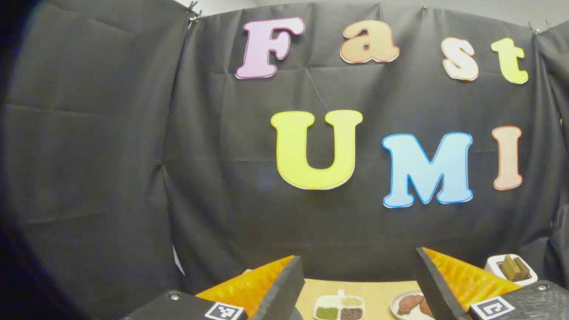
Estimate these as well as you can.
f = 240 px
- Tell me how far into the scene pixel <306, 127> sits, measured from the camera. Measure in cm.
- 93.5 centimetres
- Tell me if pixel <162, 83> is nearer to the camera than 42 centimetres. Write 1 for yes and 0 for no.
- 0
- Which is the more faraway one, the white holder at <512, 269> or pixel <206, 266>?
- pixel <206, 266>
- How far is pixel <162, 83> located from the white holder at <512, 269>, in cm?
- 163.6 centimetres
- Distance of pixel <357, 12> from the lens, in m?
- 0.877 metres
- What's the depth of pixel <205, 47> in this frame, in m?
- 1.083 metres
